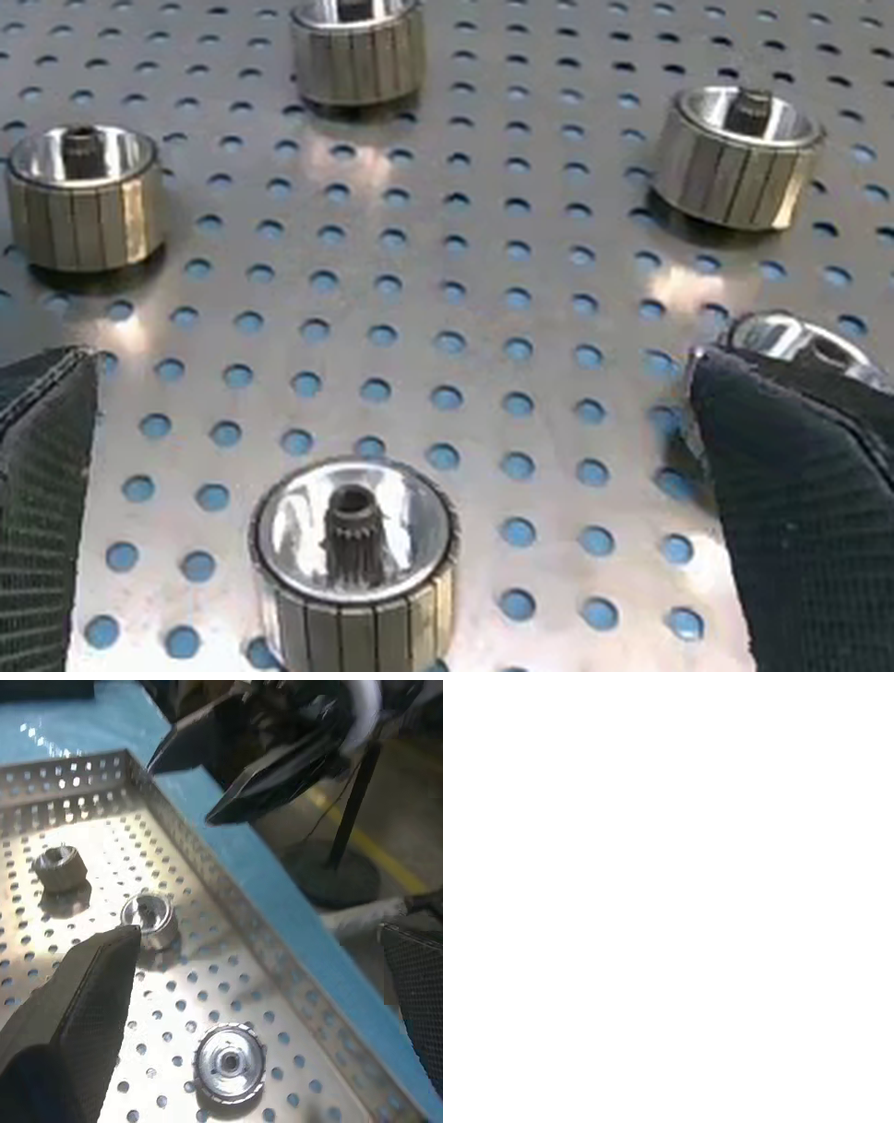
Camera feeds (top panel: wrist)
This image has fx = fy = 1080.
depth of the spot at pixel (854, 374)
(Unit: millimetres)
around 218 mm
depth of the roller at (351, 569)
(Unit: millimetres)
around 184 mm
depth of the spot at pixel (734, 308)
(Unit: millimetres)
around 262 mm
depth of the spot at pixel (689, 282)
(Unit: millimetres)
around 266 mm
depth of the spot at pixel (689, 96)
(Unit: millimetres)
around 271 mm
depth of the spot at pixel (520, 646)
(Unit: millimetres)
around 204 mm
